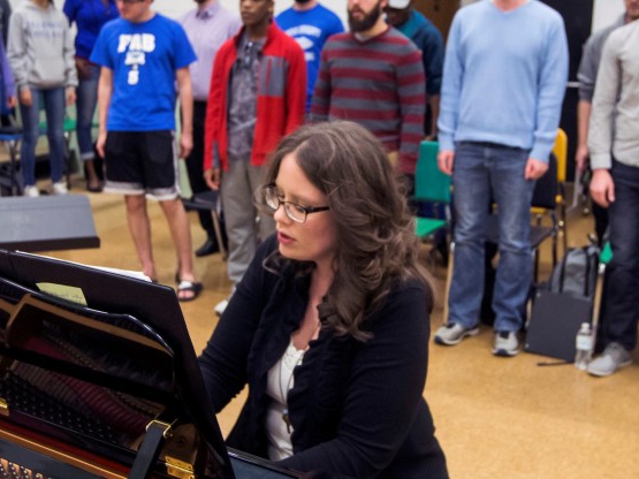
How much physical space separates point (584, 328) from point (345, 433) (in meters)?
2.37

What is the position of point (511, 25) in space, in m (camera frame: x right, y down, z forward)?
(0.81, -0.90, 3.79)

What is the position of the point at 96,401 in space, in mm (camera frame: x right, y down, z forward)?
(-358, 260, 1426)

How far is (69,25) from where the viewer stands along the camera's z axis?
22.3ft

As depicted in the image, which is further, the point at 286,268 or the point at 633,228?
the point at 633,228

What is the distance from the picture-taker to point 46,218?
3.04 m

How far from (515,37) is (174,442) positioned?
2.87 metres

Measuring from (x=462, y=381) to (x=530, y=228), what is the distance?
3.11 ft

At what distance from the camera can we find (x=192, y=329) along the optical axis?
13.7ft

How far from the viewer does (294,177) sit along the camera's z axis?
1.69 metres

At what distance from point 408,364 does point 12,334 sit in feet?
2.31

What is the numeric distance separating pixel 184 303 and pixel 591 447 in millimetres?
2229

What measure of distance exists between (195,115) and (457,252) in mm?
2025

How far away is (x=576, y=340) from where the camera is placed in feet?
12.7

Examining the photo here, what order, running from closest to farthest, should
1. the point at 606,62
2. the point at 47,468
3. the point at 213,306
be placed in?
the point at 47,468 < the point at 606,62 < the point at 213,306

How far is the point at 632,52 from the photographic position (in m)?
3.55

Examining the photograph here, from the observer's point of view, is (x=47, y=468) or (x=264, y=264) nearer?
(x=47, y=468)

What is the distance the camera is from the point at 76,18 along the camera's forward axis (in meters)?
6.94

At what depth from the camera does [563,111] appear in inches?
274

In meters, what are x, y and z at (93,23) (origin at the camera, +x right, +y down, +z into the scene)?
(-1.75, -1.68, 6.91)

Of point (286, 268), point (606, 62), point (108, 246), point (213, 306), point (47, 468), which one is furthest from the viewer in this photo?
point (108, 246)

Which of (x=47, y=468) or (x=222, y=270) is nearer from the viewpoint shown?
(x=47, y=468)

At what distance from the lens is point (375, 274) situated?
1686 millimetres
